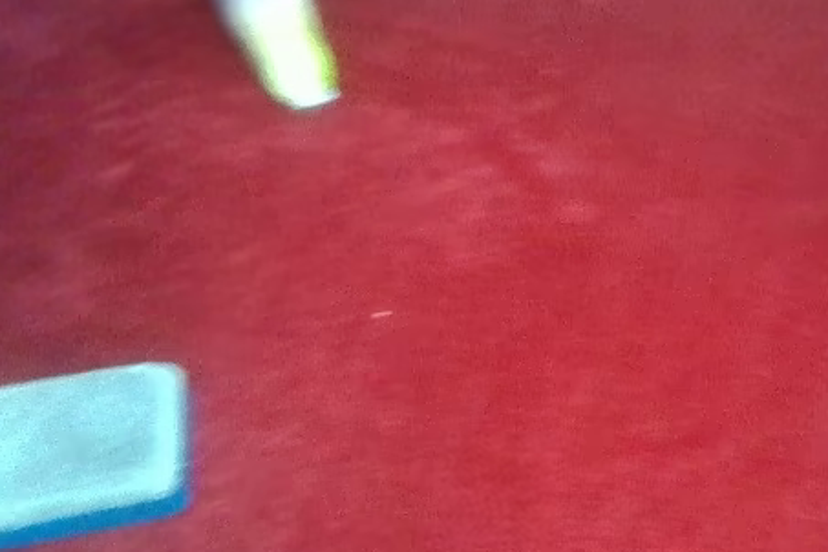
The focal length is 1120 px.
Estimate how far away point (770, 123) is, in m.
0.47
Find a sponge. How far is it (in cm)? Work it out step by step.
Location: (72, 450)
Edges: (63, 375), (90, 530)
Apparent size = √((90 - 63)² + (530 - 375)²) = 157 px
Real size ≈ 5.5 cm
Distance from the camera = focal length · real size / apparent size = 1120 · 5.5 / 157 = 39.2 cm
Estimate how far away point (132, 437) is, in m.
0.38
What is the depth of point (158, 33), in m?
0.51
